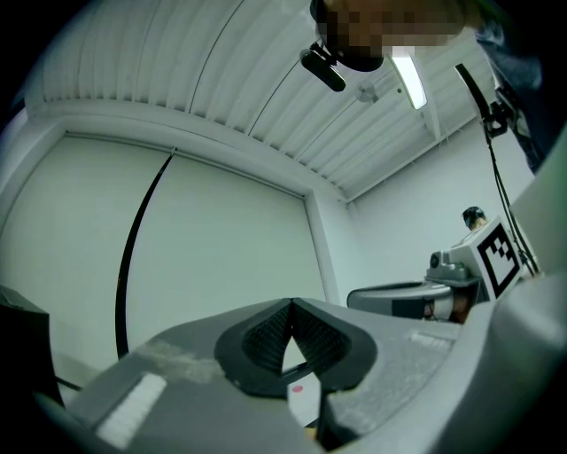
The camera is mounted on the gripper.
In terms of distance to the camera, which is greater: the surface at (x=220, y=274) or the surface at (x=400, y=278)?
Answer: the surface at (x=400, y=278)
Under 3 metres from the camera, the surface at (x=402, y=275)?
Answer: yes
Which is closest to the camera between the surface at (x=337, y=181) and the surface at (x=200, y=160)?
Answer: the surface at (x=200, y=160)
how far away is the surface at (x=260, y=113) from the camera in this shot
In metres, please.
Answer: about 1.13 metres
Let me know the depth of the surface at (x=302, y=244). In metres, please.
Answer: about 1.50 metres
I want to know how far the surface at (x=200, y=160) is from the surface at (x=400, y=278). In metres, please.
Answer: about 2.89 metres
